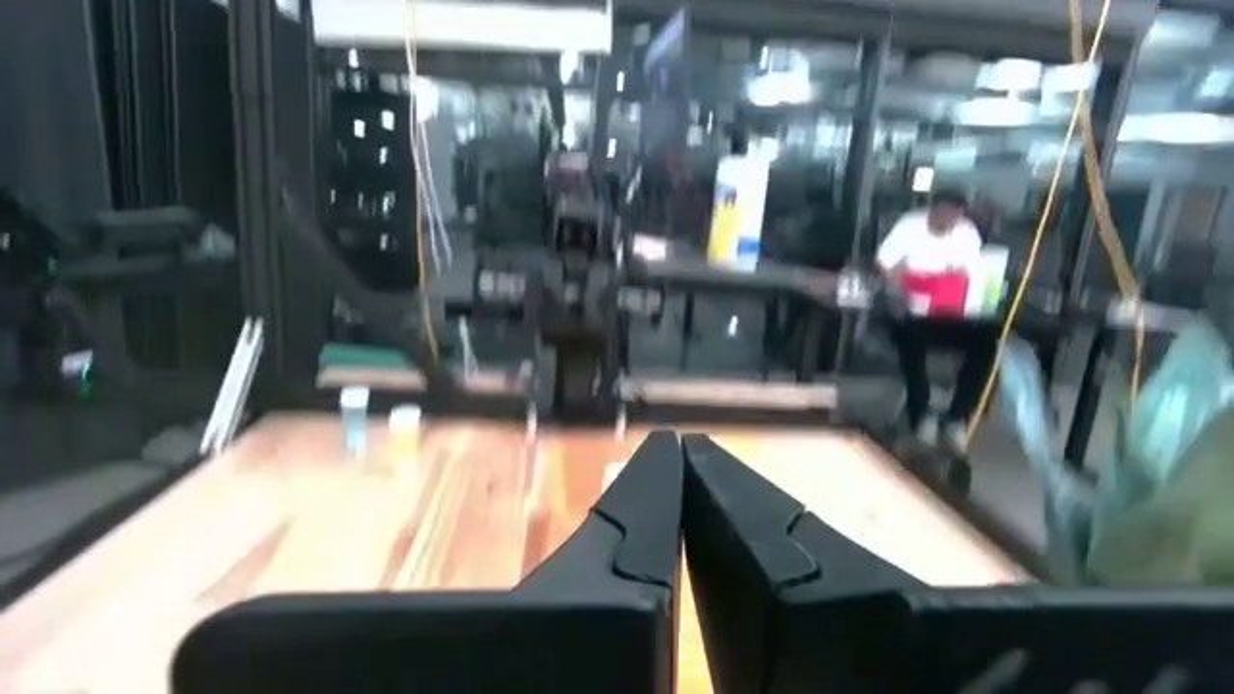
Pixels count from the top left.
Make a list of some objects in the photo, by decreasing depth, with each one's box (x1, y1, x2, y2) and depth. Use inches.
- red box: [902, 272, 970, 316], 96.2 in
- yellow and white container: [708, 156, 769, 270], 51.5 in
- small yellow bottle: [388, 405, 422, 470], 28.5 in
- clear plastic bottle: [339, 387, 370, 459], 25.1 in
- green plastic bag: [1093, 318, 1234, 544], 12.4 in
- green plastic bag: [1089, 405, 1234, 586], 9.5 in

